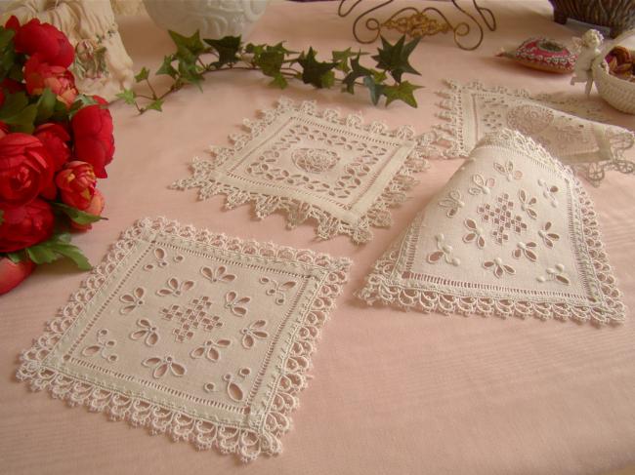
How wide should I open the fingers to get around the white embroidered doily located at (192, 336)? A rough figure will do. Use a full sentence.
The white embroidered doily located at (192, 336) is approximately 0.14 m in width.
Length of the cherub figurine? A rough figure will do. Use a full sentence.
Tip to tip, the cherub figurine measures about 0.06 m.
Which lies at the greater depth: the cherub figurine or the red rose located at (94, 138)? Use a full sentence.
Seen from the camera, of the cherub figurine and the red rose located at (94, 138) the further one is the cherub figurine.
